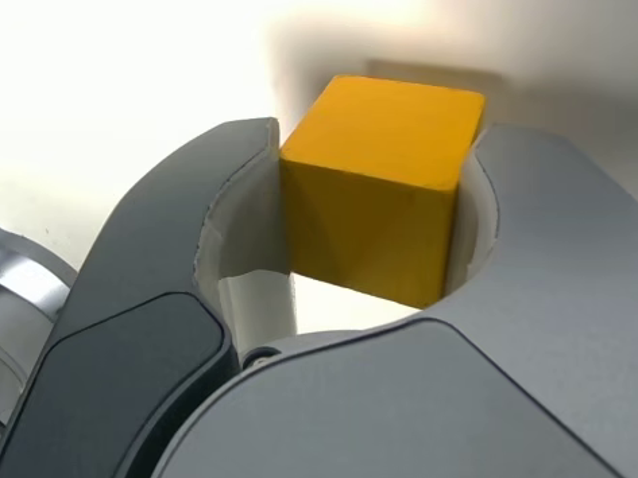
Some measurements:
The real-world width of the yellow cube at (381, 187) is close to 3.5 cm.
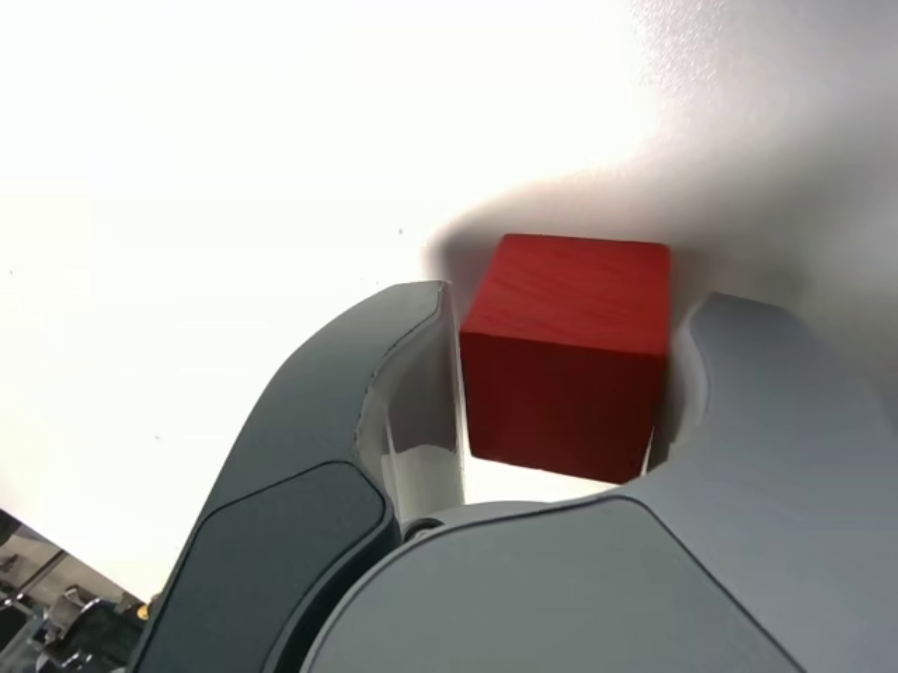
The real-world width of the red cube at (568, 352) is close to 3.8 cm.
